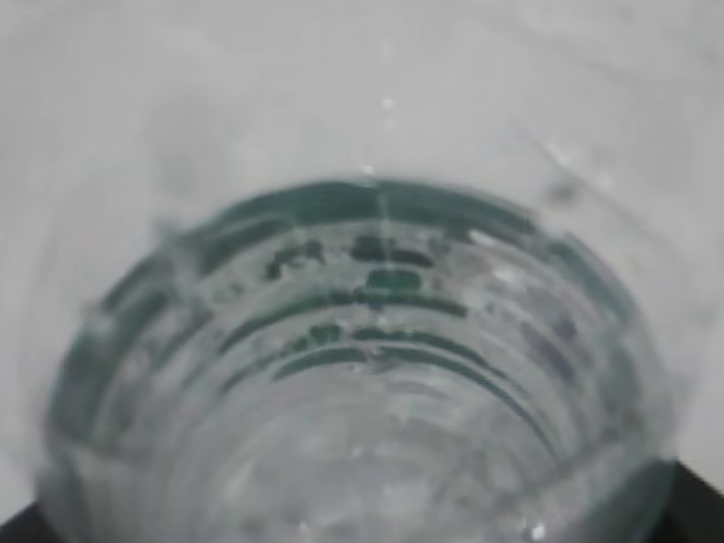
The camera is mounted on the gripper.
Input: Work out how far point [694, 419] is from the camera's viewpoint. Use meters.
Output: Looks like 0.163 meters.
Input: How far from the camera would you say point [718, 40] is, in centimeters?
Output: Looks like 27.4 centimeters.
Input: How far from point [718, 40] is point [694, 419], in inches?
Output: 6.7 inches
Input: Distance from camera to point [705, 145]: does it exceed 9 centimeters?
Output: yes
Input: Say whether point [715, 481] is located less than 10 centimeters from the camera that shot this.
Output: no
